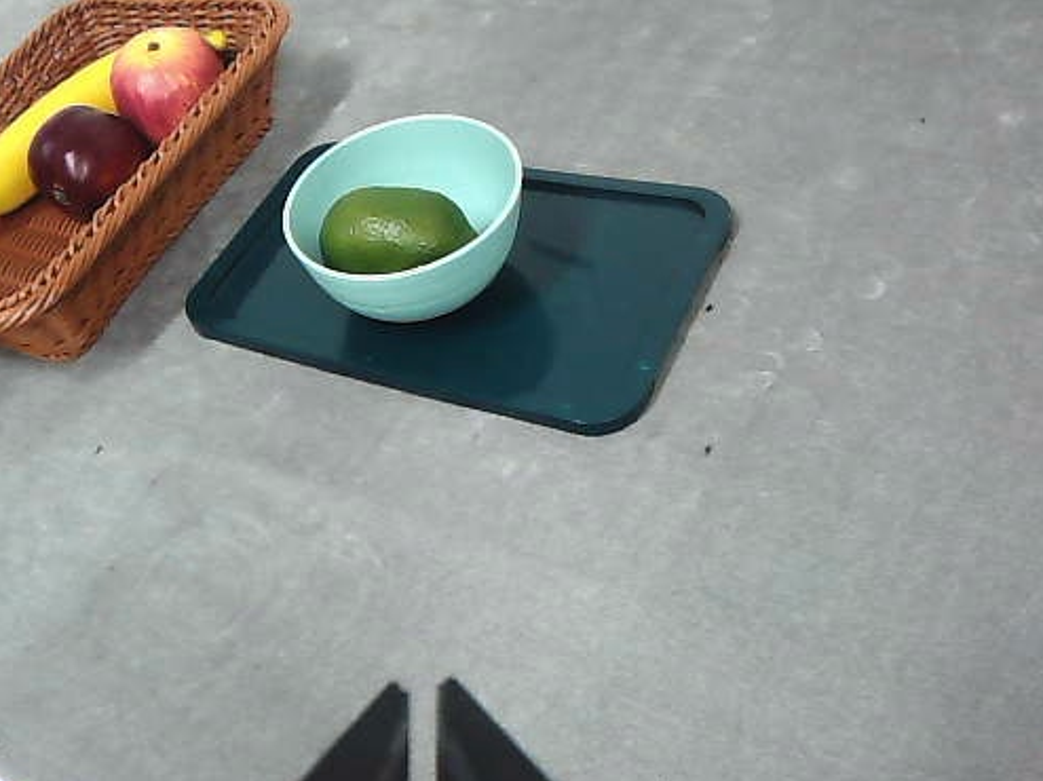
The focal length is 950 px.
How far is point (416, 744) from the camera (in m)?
0.360
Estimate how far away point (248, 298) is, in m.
0.533
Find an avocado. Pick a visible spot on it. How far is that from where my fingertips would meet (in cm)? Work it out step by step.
Where the fingertips would meet: at (425, 713), depth ≈ 12.3 cm
Avocado: at (393, 226), depth ≈ 46.2 cm
Ahead = object depth − fingertip depth = 46.2 − 12.3 = 33.9 cm
Right of the fingertips ≈ -1.3 cm
Down from the fingertips ≈ -15.5 cm
Total distance = √(ahead² + right² + down²) = √(33.9² + (-1.3)² + (-15.5)²) = 37.3 cm
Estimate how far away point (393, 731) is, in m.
0.106
